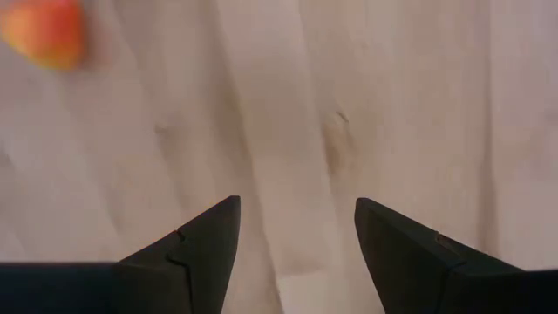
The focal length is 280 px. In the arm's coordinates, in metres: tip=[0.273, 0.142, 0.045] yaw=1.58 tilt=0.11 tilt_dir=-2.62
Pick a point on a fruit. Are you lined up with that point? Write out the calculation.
Fruit: at (41, 23)
Where the gripper would land: (300, 165)
Offset right in the picture ≈ -0.118 m
Offset up in the picture ≈ 0.072 m
Picture right, in the arm's axes = (cos(yaw), sin(yaw)) = (cos(1.58), sin(1.58)) = (-0.009, 1.000)
Picture up, in the arm's axes = (-sin(yaw), cos(yaw)) = (-1.000, -0.009)
Move = offset right × picture right + offset up × picture up = -0.118 × (-0.009, 1.000) + 0.072 × (-1.000, -0.009) = (-0.071, -0.119) m
Goal = tip + move = (0.273, 0.142) + (-0.071, -0.119) = (0.202, 0.023) m
Length of the move = √((-0.071)² + (-0.119)²) = 0.139 m
Lined up (within 0.02 m)? 0.139 ≥ 0.02, so no
